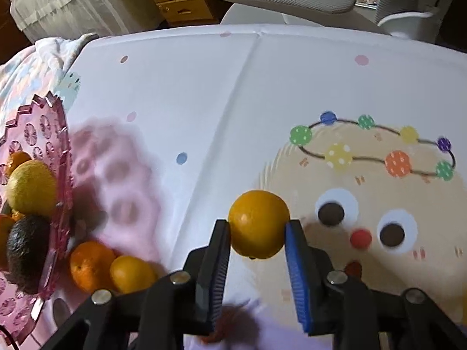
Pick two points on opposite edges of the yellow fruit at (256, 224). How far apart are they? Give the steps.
Real size ≈ 3.3 cm
Opposite edges: (249, 257), (264, 191)
Size in the image = √((264 − 249)² + (257 − 191)²) = 68 px
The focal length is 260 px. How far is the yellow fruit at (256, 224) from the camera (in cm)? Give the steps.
Distance = focal length × real size / size in the image = 260 × 3.3 / 68 = 12.6 cm
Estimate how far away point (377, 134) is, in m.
0.181
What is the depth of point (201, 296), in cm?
7.2
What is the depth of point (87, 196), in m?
0.227
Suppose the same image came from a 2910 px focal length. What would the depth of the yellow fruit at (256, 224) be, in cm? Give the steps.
Distance = focal length × real size / size in the image = 2910 × 3.3 / 68 = 141.2 cm
